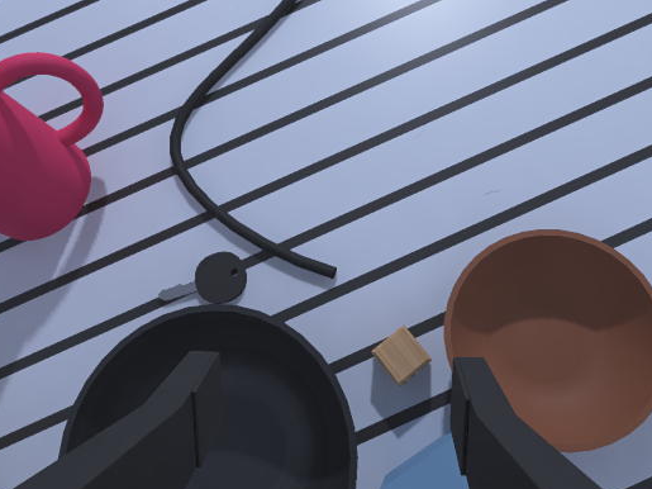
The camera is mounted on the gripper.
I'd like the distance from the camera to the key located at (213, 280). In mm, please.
303 mm
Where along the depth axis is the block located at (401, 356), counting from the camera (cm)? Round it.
26 cm
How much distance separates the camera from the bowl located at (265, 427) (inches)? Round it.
11 in
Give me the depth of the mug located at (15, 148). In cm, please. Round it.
27 cm
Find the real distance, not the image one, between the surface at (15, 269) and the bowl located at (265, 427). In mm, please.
170 mm
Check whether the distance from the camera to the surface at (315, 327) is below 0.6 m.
Yes
